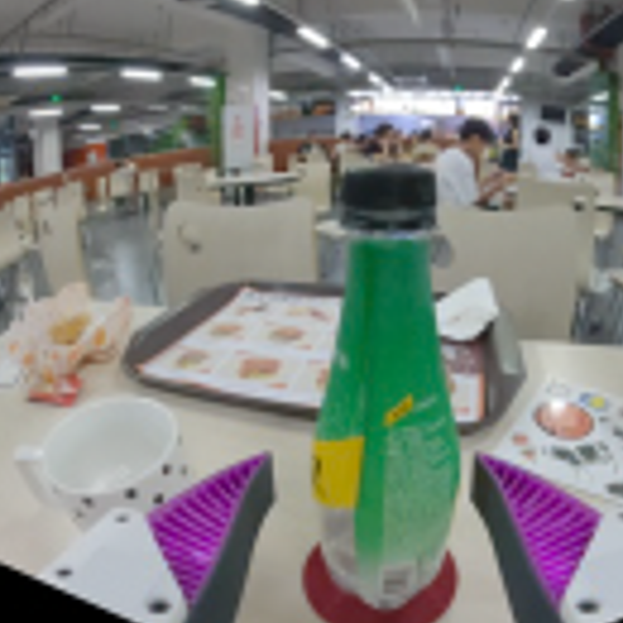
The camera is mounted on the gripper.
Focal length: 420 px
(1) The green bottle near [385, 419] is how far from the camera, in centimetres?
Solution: 10.9 cm
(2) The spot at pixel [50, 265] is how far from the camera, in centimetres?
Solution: 127.8 cm
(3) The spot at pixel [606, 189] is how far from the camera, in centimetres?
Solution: 224.5 cm
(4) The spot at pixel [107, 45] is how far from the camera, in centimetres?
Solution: 473.3 cm
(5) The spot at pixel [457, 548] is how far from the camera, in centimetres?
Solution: 21.6 cm
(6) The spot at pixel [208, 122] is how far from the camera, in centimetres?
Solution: 611.6 cm
